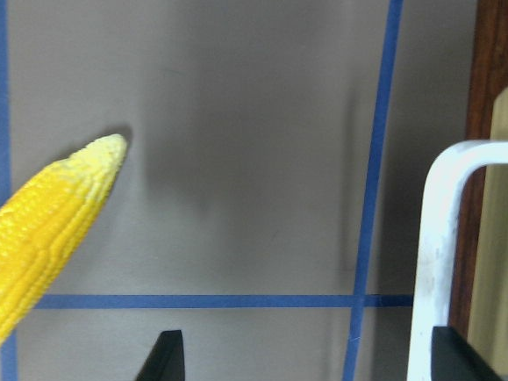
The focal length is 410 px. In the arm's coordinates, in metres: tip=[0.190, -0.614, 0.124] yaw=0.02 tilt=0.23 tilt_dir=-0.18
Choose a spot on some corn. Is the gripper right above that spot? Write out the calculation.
Corn: pixel (37, 231)
Spot straight below the gripper: (249, 244)
Offset right in the image ≈ -0.122 m
Offset up in the image ≈ 0.029 m
Image right, in the arm's axes = (cos(yaw), sin(yaw)) = (cos(0.02), sin(0.02)) = (1.000, 0.020)
Image up, in the arm's axes = (-sin(yaw), cos(yaw)) = (-0.020, 1.000)
Move = offset right × image right + offset up × image up = -0.122 × (1.000, 0.020) + 0.029 × (-0.020, 1.000) = (-0.123, 0.027) m
Goal = tip + move = (0.190, -0.614) + (-0.123, 0.027) = (0.067, -0.587) m
Length of the move = √((-0.123)² + 0.027²) = 0.126 m
Lined up (within 0.02 m)? 0.126 ≥ 0.02, so no
